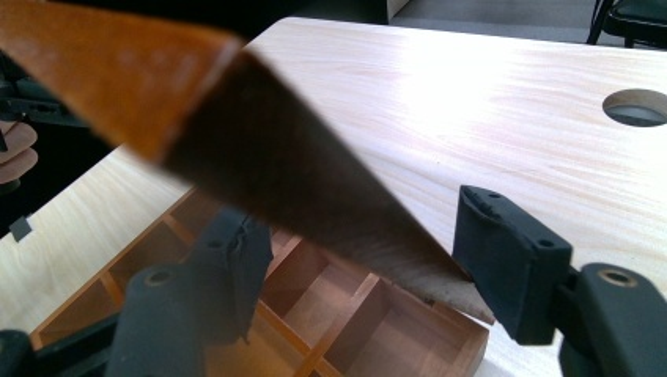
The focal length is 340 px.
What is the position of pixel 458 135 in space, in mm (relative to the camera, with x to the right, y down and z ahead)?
(121, -50, 329)

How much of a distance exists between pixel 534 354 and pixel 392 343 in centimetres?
8.4

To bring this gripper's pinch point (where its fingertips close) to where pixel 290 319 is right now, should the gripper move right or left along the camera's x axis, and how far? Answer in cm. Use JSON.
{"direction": "left", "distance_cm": 4.1}

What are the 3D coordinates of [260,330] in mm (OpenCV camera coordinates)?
(-53, 105, 251)

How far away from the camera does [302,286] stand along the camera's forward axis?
0.267m

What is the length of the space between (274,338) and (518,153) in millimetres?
252

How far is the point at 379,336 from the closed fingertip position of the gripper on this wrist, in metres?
0.154

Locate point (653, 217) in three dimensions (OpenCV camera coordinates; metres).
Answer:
(0.220, 0.020, 0.233)

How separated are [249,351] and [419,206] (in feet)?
0.572

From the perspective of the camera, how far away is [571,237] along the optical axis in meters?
0.239

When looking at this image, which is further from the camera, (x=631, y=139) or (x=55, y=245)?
(x=55, y=245)

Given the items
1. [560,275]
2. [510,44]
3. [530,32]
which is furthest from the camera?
[530,32]

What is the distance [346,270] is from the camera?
274 millimetres

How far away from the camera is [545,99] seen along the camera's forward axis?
327mm

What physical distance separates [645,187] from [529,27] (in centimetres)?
139.7

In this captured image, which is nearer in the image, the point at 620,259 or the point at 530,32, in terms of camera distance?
the point at 620,259

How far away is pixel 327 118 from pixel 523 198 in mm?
226

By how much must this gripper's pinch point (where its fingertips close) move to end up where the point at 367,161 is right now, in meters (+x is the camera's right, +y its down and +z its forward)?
(0.026, -0.034, 0.230)

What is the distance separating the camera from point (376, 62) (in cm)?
45.1

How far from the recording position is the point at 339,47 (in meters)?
0.504

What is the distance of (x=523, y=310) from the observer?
0.072m

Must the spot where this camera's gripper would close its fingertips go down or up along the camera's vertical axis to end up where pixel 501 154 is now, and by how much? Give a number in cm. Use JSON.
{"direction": "up", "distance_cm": 3.6}

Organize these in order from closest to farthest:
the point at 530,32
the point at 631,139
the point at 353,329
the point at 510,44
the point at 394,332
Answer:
the point at 353,329 → the point at 394,332 → the point at 631,139 → the point at 510,44 → the point at 530,32

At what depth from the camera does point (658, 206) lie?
0.237 metres

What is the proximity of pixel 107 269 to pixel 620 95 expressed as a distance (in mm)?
468

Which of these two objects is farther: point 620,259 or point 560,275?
point 620,259

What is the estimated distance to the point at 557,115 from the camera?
31.1cm
